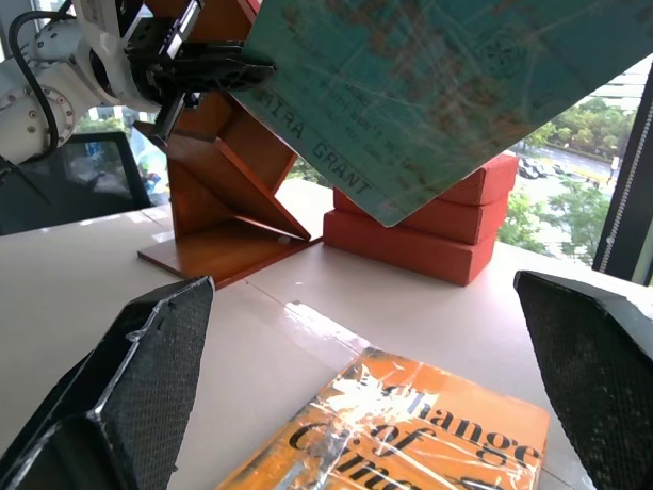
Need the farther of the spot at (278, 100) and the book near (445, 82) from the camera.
My answer is the spot at (278, 100).
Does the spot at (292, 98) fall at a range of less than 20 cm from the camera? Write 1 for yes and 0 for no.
0
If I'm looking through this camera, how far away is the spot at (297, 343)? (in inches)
Looks like 17.0 in.
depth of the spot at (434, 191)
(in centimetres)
Looks like 34.5 cm.
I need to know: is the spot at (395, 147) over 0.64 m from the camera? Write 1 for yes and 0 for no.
0
